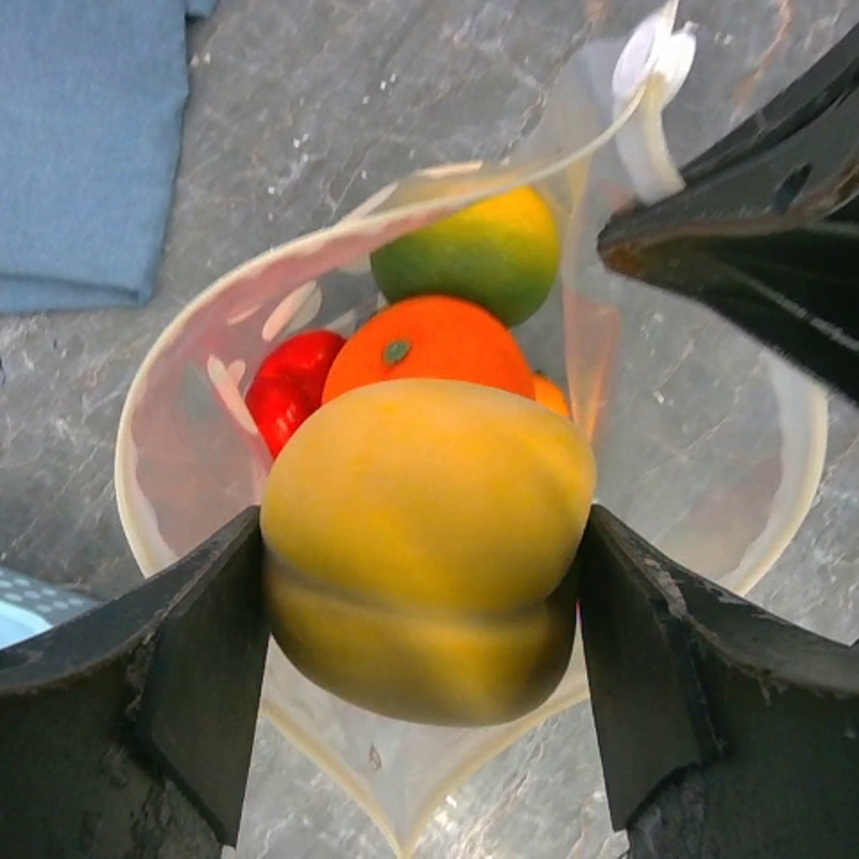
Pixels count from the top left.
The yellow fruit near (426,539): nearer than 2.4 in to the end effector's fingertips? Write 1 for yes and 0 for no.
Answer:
1
